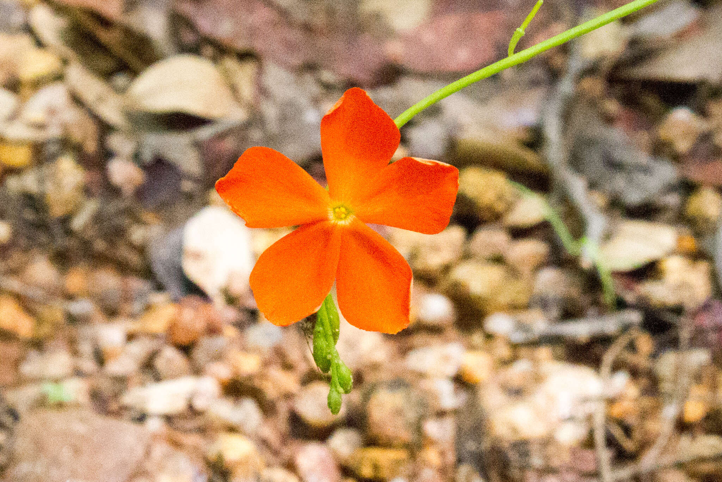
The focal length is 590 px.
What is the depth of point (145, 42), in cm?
15.4
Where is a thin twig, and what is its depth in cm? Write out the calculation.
Position in the image: (572, 178)
Edge pixels: (572, 46), (609, 304)
Span in the image = sqrt((609 - 572)**2 + (304 - 46)**2) = 261 px
Physical span ~ 6.3 cm
Depth = focal length * physical span / span in the image = 590 * 6.3 / 261 = 14.2 cm
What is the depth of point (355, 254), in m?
0.07
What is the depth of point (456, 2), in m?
0.17
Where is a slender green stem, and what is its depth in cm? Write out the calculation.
Position in the image: (575, 244)
Edge pixels: (512, 181), (616, 300)
Span in the image = sqrt((616 - 512)**2 + (300 - 181)**2) = 158 px
Physical span ~ 3.7 cm
Depth = focal length * physical span / span in the image = 590 * 3.7 / 158 = 13.8 cm
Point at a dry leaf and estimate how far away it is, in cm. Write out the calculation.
Position in the image: (183, 89)
Edge pixels: (133, 83), (244, 110)
Span in the image = sqrt((244 - 133)**2 + (110 - 83)**2) = 114 px
Physical span ~ 2.9 cm
Depth = focal length * physical span / span in the image = 590 * 2.9 / 114 = 15.0 cm
